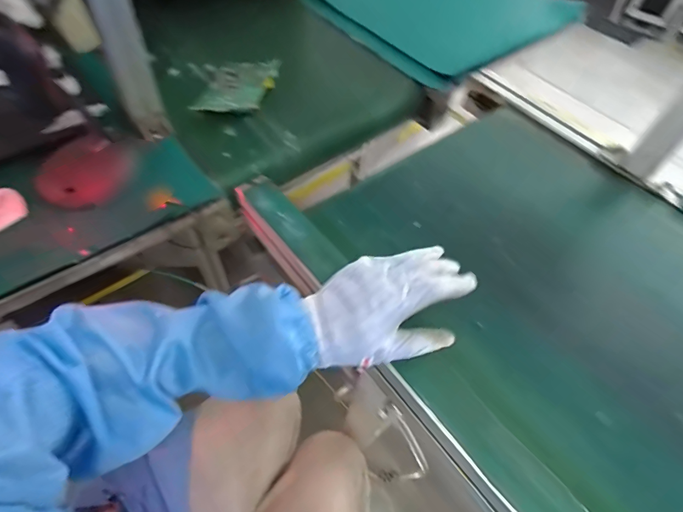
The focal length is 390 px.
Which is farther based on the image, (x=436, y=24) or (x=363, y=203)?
(x=436, y=24)

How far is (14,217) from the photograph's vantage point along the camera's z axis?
1.520ft

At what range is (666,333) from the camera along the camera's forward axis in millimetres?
538

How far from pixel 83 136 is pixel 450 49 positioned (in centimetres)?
101.9

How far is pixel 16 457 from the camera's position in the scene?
0.744 ft

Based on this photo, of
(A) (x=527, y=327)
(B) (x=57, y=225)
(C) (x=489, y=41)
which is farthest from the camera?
(C) (x=489, y=41)

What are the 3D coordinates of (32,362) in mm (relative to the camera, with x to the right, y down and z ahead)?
(-216, 74, 274)

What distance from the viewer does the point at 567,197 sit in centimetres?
57.7

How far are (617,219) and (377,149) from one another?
1.753ft

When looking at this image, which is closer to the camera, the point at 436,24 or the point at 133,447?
the point at 133,447

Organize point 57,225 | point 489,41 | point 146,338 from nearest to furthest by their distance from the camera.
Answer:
point 146,338 < point 57,225 < point 489,41

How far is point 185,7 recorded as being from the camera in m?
0.68

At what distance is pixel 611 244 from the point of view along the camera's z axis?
57.1 cm

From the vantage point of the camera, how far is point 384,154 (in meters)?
0.96

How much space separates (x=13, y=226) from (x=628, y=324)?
0.81 meters

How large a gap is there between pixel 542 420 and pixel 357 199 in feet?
1.41

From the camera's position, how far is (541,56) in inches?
88.61

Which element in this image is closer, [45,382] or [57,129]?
[45,382]

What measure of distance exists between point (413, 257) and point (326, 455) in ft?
1.32

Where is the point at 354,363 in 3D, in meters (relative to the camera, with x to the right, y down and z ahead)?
(0.012, 0.095, 0.349)

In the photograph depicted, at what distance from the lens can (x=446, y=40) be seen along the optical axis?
3.800 feet

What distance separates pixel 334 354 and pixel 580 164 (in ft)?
1.53

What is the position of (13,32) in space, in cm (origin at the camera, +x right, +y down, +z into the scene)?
(-28.7, -19.6, 34.5)
